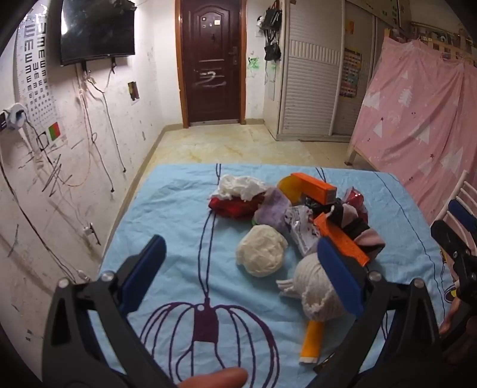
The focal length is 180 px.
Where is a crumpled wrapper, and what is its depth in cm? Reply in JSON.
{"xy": [301, 230], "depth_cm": 19.3}
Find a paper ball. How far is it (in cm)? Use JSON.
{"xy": [261, 251], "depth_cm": 18.6}
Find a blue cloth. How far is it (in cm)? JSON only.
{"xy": [167, 209], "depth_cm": 27.4}
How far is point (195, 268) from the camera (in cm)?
19.6
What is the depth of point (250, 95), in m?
2.371
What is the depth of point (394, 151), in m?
1.133
